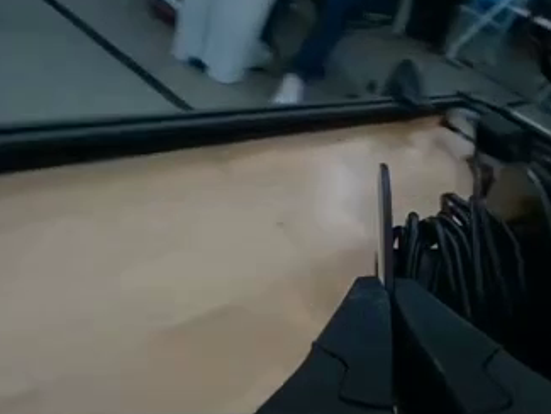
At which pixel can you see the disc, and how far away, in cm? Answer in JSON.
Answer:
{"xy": [490, 279], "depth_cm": 12.6}

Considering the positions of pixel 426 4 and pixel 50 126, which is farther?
pixel 426 4

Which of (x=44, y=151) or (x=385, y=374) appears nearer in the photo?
(x=385, y=374)

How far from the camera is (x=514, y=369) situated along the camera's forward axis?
0.065m

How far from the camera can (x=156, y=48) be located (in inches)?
111.05

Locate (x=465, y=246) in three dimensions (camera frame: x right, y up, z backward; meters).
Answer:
(0.047, -0.010, -0.130)

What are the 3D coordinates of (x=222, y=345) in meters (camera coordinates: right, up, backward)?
(-0.023, -0.061, -0.248)

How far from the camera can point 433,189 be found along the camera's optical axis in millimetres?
459

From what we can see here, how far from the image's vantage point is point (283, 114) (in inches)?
17.56

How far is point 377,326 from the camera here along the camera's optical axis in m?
0.080

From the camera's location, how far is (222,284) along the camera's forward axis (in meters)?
0.282

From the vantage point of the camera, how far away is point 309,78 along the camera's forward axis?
2958 millimetres

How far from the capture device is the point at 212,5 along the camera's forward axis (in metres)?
2.592

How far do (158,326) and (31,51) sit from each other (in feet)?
7.798

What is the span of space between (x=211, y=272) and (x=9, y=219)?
0.098 metres

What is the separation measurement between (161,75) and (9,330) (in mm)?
2448

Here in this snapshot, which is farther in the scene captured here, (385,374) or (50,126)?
(50,126)

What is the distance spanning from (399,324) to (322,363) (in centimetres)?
1.9
